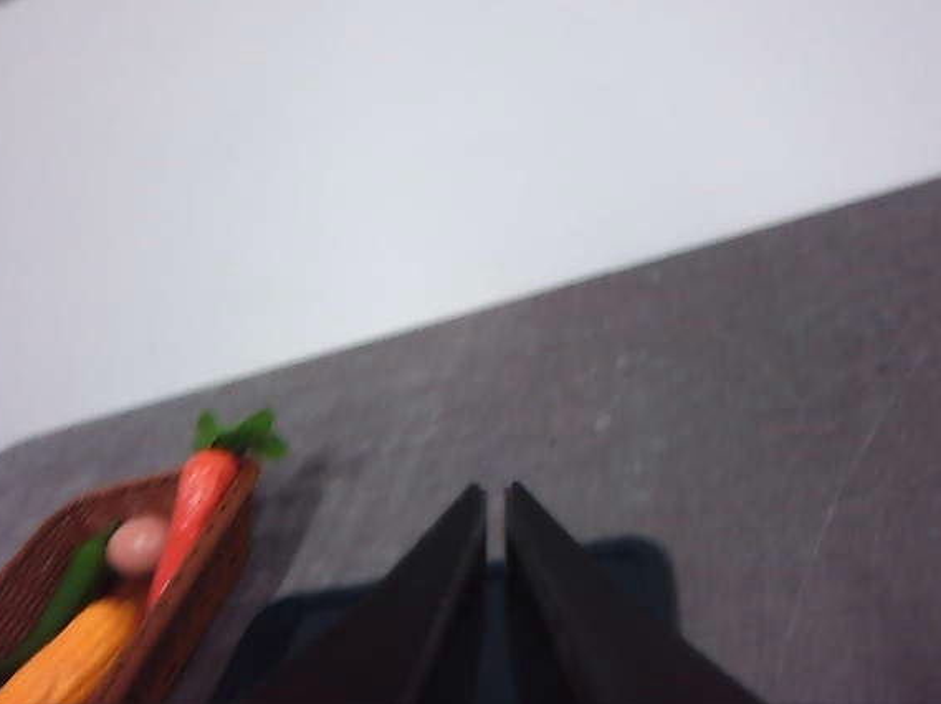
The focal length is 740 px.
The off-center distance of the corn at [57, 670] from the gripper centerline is 0.249 m left.
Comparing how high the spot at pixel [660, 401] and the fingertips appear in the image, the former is higher.
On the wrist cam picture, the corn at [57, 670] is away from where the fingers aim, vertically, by 0.267 m down.
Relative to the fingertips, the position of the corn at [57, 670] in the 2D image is lower.
